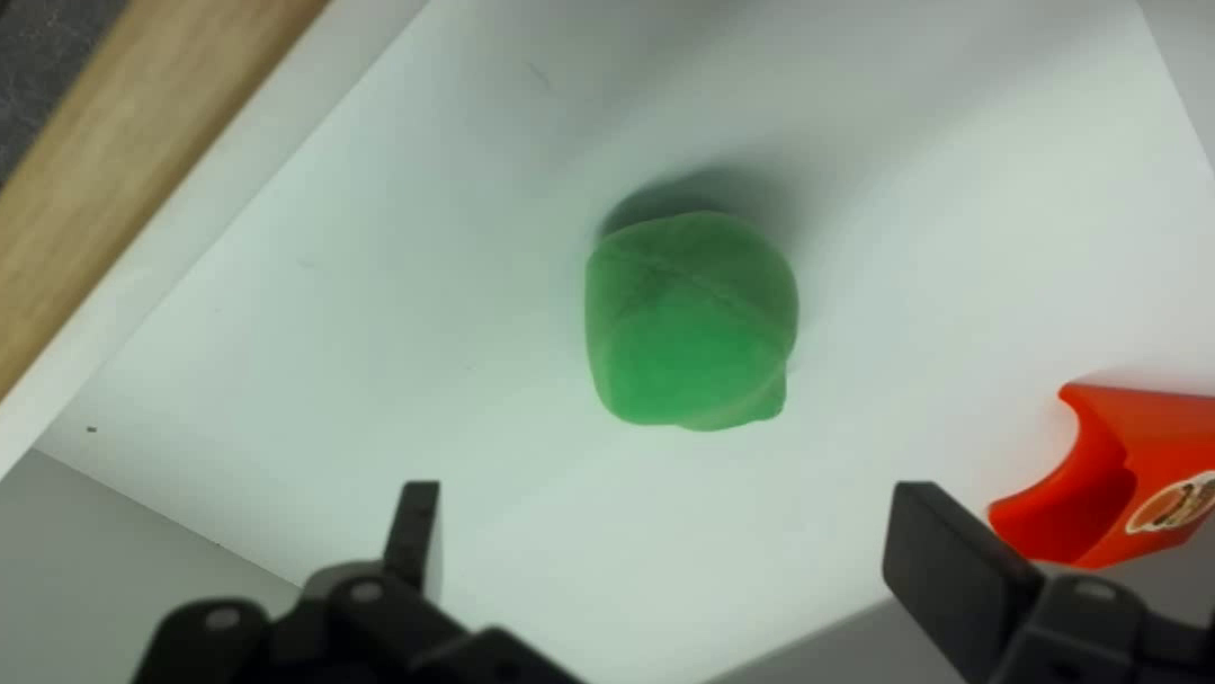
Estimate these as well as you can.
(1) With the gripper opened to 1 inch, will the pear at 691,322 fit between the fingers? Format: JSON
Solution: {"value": false}
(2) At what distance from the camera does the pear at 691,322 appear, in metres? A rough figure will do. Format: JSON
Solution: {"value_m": 0.22}
